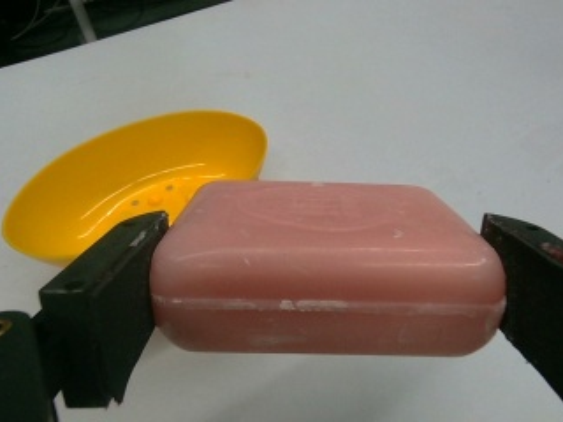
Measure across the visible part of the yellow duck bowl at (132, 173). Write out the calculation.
Actual span ≈ 12.8 cm
Edge pixels: (2, 233), (259, 126)
Span in the image = √((259 − 2)² + (233 − 126)²) = 278 px
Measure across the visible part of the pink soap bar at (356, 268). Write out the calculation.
Actual span ≈ 7.1 cm
Edge pixels: (154, 264), (502, 271)
Span in the image = √((502 − 154)² + (271 − 264)²) = 348 px
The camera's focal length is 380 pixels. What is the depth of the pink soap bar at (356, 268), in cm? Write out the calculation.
Distance = focal length × actual span ÷ span in the image = 380 × 7.1 ÷ 348 = 7.8 cm
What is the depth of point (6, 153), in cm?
26.5
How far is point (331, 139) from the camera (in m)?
0.28
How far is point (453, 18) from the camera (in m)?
0.39
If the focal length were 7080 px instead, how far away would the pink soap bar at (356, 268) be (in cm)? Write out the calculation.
Distance = focal length × actual span ÷ span in the image = 7080 × 7.1 ÷ 348 = 144.4 cm
